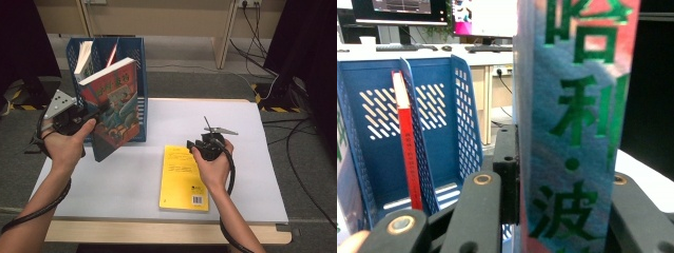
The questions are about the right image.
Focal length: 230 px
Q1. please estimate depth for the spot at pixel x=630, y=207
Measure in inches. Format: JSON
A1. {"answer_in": 2.4}

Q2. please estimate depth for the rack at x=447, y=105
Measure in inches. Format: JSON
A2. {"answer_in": 17.4}

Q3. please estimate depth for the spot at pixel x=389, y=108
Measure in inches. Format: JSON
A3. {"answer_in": 15.5}

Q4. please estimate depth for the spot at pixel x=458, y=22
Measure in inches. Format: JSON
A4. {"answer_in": 71.2}

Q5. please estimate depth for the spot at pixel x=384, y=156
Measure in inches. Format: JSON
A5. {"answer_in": 16.5}

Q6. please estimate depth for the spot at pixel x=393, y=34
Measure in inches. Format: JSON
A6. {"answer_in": 139.1}

